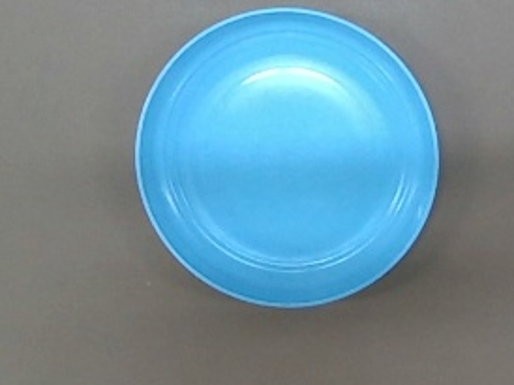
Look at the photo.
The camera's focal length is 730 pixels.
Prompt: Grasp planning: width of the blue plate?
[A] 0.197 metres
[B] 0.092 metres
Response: [A]

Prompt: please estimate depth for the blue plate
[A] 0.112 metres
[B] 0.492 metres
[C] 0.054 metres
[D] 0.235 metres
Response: [B]

